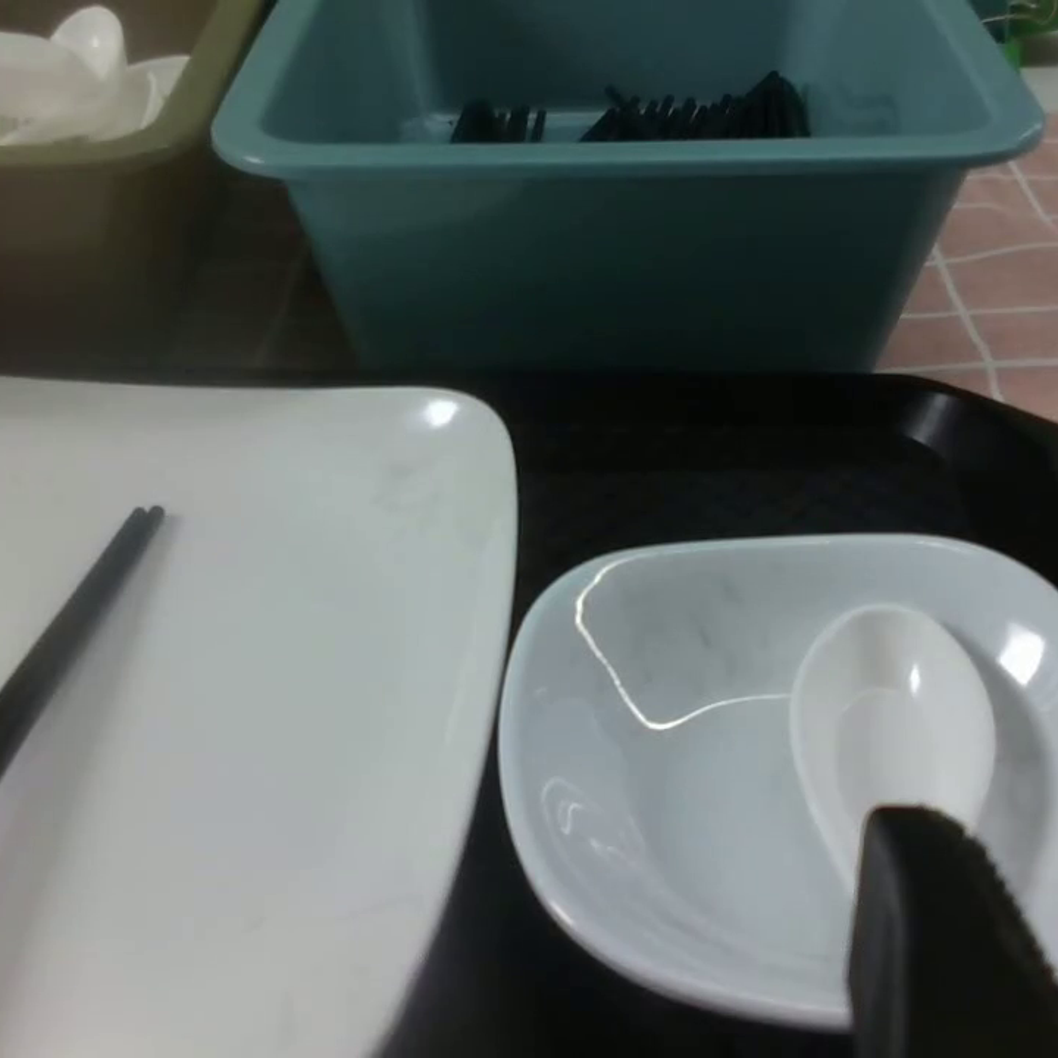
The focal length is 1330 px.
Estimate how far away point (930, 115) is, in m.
0.42
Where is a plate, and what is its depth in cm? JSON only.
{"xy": [244, 661], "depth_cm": 32.9}
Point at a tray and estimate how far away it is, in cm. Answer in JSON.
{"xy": [758, 456], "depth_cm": 39.9}
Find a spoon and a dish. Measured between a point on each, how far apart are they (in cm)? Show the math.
Spoon: at (891, 714), depth ≈ 29.6 cm
Dish: at (672, 704), depth ≈ 31.1 cm
Gap in the image plane ≈ 4.7 cm
Depth gap = 31.1 − 29.6 = 1.5 cm
Total distance = √(gap in the image plane² + depth gap²) = √(4.7² + 1.5²) = 4.9 cm
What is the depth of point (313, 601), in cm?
34.5
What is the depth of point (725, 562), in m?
0.31
